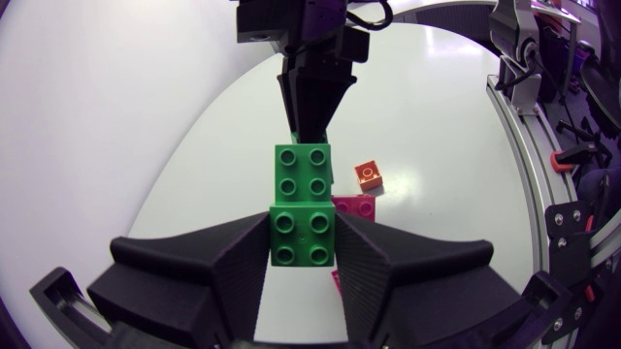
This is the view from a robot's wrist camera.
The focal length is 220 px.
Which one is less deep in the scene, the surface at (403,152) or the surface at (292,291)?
The surface at (292,291).
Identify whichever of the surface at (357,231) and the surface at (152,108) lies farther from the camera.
The surface at (152,108).
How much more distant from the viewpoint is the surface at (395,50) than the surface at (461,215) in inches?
11.9 inches.
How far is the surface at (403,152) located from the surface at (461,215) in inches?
5.2 inches.
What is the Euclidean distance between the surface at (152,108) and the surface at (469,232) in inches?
33.0 inches.
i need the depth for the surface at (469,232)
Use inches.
7.6 inches.
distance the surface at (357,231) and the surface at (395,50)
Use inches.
23.4 inches.
